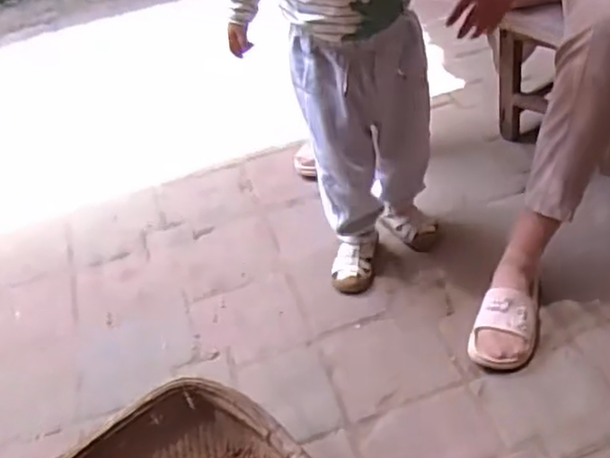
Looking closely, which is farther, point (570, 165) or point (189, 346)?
point (189, 346)

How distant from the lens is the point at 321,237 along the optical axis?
4.851ft

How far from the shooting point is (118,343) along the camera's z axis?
1349 mm

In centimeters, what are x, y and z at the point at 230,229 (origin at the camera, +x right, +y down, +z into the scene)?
(-15.8, 0.5, 160.1)

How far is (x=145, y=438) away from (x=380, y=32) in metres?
0.698

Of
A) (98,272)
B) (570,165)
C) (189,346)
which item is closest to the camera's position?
(570,165)

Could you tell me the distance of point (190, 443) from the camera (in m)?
1.026

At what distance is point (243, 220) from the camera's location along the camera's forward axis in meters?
1.636

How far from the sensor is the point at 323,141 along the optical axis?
1.191 metres

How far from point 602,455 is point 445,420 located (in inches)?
9.58

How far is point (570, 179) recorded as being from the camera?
1053mm

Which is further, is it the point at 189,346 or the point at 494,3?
the point at 189,346

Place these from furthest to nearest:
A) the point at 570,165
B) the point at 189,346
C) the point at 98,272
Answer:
the point at 98,272 > the point at 189,346 > the point at 570,165

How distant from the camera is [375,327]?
1246mm

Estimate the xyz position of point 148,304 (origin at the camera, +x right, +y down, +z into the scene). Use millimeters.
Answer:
(-300, 152, 1418)

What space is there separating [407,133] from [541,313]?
40.8cm

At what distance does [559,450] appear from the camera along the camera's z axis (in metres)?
0.970

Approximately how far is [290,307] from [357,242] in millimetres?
181

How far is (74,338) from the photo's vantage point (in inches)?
54.55

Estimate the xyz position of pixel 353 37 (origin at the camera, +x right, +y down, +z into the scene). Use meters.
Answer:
(0.081, -0.293, 1.105)

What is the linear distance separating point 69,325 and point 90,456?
479mm

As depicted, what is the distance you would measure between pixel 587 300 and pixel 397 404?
43.1cm
